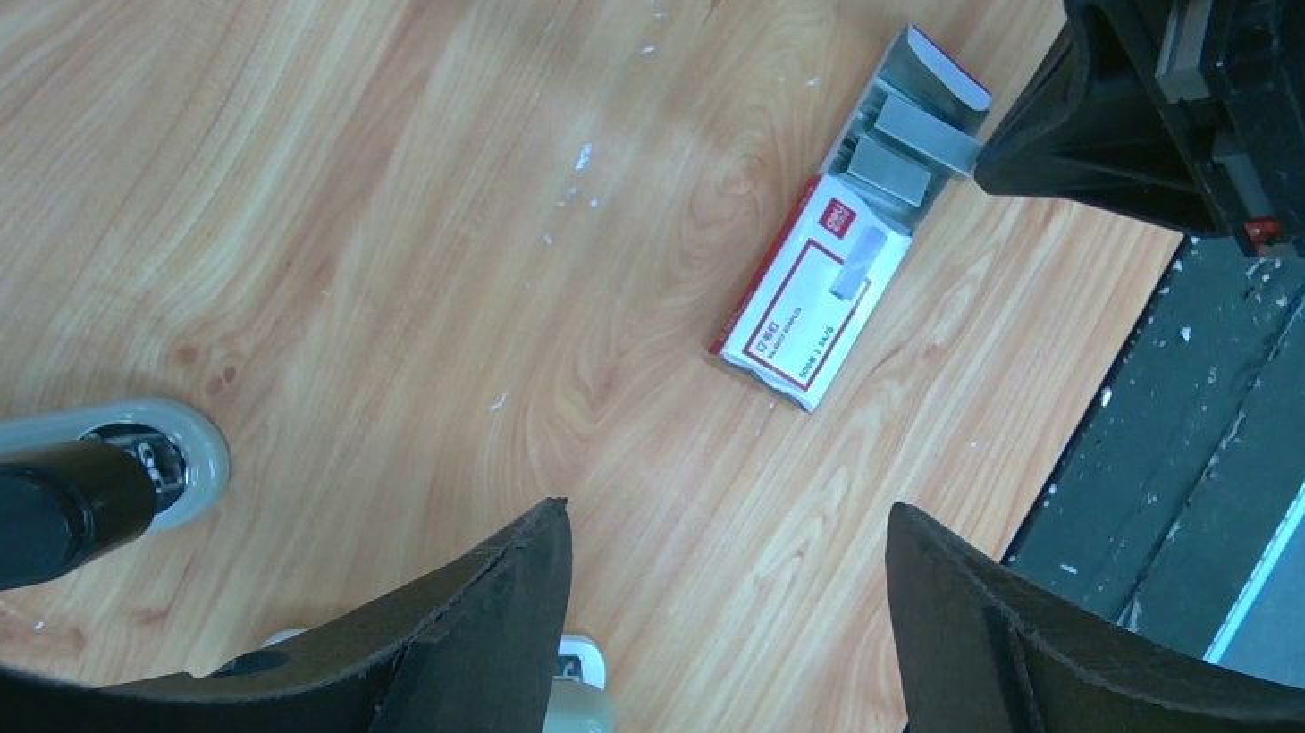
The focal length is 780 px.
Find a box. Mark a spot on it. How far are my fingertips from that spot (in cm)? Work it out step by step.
Where the fingertips would meet: pixel (726, 519), depth ≈ 14.9 cm
Box: pixel (907, 145), depth ≈ 25.2 cm
Forward = object depth − fingertip depth = 25.2 − 14.9 = 10.3 cm
Right of the fingertips ≈ 5.8 cm
Down from the fingertips ≈ -11.0 cm
Distance = √(forward² + right² + down²) = √(10.3² + 5.8² + (-11.0)²) = 16.1 cm
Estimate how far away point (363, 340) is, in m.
0.227
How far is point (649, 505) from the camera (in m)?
0.261
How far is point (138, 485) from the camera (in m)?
0.180
